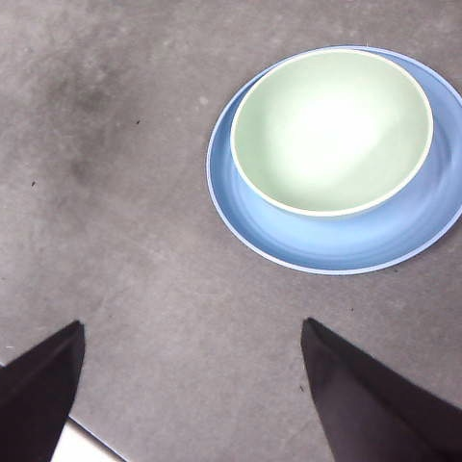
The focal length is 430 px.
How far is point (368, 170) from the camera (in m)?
0.351
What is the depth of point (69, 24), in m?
0.513
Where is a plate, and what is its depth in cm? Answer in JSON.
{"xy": [339, 245], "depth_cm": 33.3}
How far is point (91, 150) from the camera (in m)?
0.434
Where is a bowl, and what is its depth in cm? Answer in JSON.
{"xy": [331, 130], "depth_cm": 37.6}
